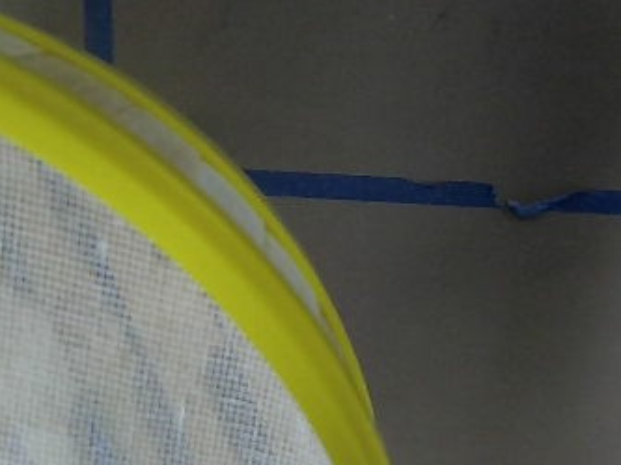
Question: Distance of pixel x=68, y=155 relative to pixel x=448, y=55? Measure in m.
Answer: About 0.229m.

Question: What's the depth to pixel x=23, y=198? Measure in m.
Answer: About 0.168m from the camera.

Question: how far away is pixel x=68, y=155 from the camera in this shot
Measure in m.
Answer: 0.120m.

Question: Let me know the depth of pixel x=541, y=92. Measure in m.
Answer: I'd say 0.331m.

Question: From pixel x=23, y=198, how far is pixel x=209, y=42? Measure in m.
Answer: approx 0.164m

Question: hey which is further back, pixel x=472, y=396 or pixel x=172, y=368
Answer: It's pixel x=472, y=396.

